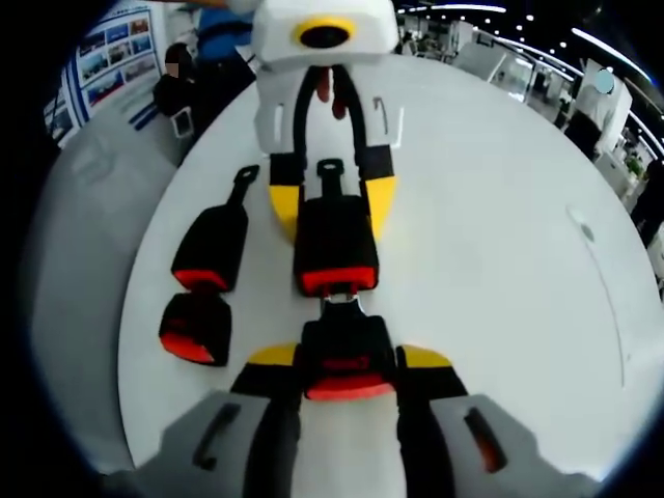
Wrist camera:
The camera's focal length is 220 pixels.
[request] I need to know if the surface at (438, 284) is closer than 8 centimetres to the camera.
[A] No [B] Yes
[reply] [A]
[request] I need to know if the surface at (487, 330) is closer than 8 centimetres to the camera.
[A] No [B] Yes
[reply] [A]
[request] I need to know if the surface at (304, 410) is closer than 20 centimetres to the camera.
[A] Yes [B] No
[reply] [A]
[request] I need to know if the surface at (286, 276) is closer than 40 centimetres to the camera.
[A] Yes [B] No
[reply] [A]
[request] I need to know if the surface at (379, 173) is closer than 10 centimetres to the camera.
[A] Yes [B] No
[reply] [B]
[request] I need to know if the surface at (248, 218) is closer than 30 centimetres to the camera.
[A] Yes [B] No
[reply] [A]
